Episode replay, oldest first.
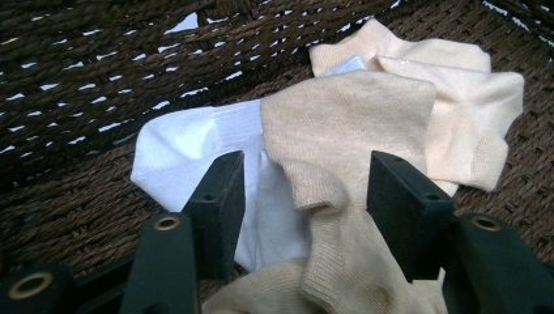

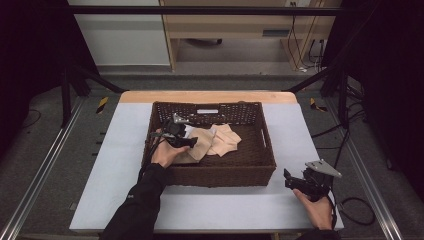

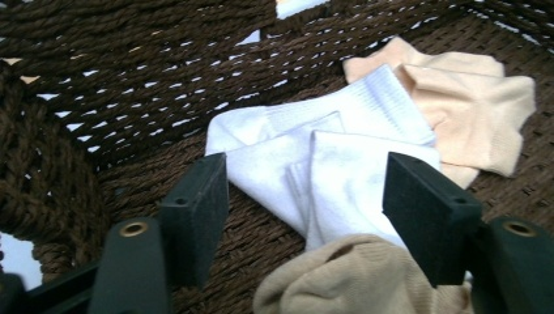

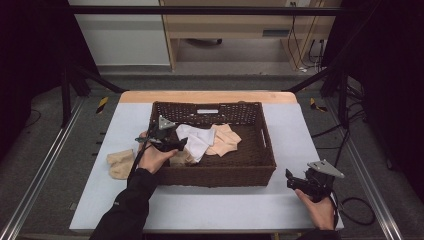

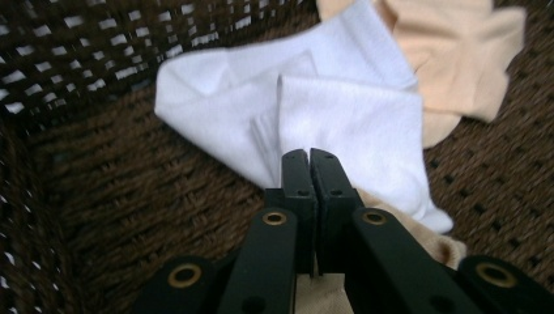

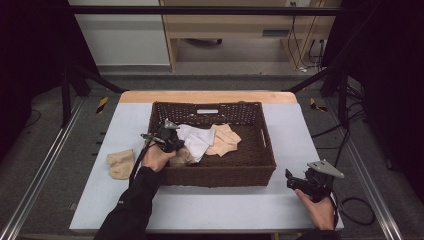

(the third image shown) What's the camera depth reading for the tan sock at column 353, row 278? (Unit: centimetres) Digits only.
10.9
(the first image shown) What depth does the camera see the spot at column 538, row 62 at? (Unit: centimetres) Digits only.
21.3
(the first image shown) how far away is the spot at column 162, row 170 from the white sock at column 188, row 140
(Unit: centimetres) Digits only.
2.4
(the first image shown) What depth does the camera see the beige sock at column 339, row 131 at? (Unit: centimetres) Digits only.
13.2
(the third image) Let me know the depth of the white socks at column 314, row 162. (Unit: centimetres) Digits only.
15.3
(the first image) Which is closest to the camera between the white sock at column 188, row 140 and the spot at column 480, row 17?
white sock at column 188, row 140
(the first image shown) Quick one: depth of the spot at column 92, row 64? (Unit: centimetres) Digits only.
13.2
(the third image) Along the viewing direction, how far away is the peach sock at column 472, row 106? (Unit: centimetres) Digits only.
19.7
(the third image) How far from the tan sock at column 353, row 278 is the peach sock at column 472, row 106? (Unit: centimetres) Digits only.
16.1
